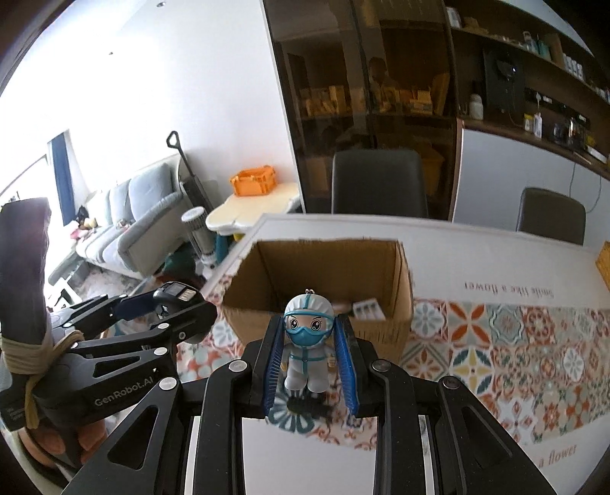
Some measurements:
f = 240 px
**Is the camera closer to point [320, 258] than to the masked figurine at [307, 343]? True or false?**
false

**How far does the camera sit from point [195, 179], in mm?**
Maybe 1671 mm.

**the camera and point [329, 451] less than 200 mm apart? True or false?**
false

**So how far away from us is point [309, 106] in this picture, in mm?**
I'd estimate 1038 mm.

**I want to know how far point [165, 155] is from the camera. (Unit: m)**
That's 1.837 m.

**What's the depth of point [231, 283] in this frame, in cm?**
About 31.4 cm.

